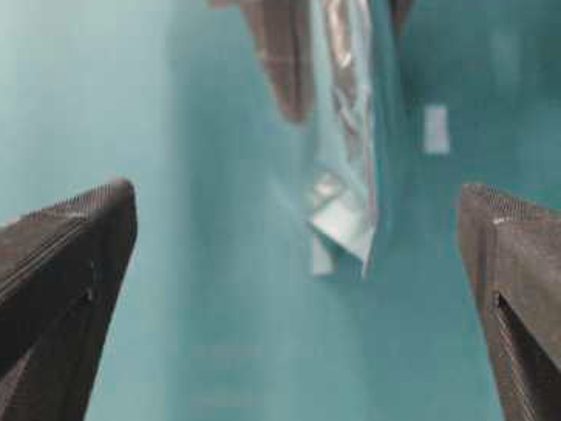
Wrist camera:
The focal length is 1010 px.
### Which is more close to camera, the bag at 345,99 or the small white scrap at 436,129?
The bag.

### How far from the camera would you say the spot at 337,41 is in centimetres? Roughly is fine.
22 centimeters.

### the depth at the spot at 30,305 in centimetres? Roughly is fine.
12 centimeters.

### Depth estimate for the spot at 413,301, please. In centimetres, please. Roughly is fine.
38 centimeters.

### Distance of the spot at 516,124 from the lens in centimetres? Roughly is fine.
39 centimeters.

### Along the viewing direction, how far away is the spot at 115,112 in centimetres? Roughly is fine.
38 centimeters.

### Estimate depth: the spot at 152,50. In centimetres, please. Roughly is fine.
39 centimeters.

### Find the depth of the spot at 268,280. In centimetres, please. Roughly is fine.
38 centimeters.

